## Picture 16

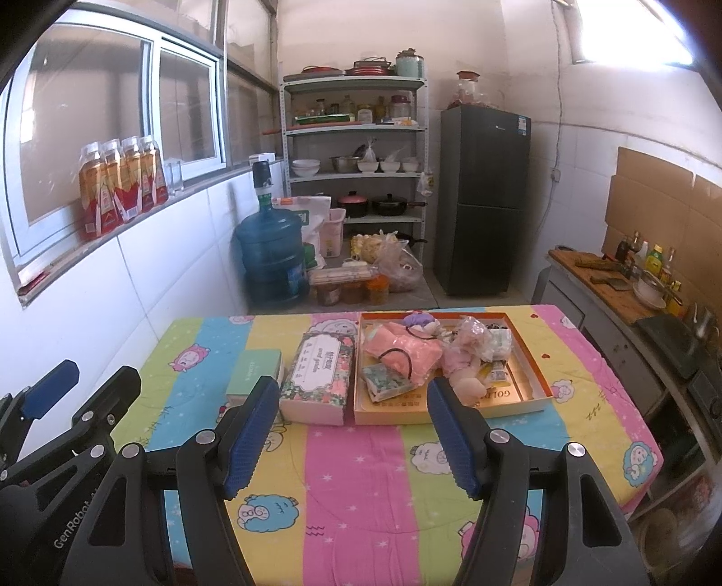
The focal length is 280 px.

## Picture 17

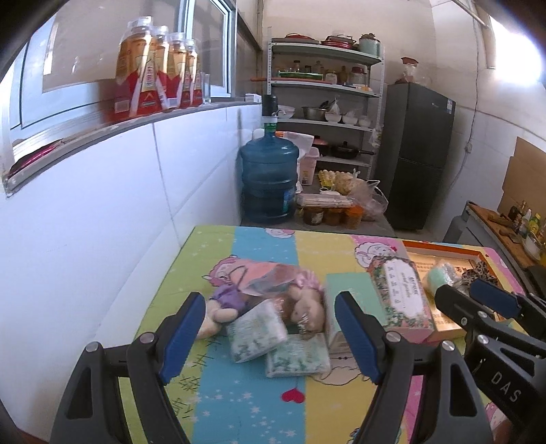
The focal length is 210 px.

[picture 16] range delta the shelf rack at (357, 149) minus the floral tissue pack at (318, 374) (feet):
5
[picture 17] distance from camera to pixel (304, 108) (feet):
5
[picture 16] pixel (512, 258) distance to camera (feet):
6
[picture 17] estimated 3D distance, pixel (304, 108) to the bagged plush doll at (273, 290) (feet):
6
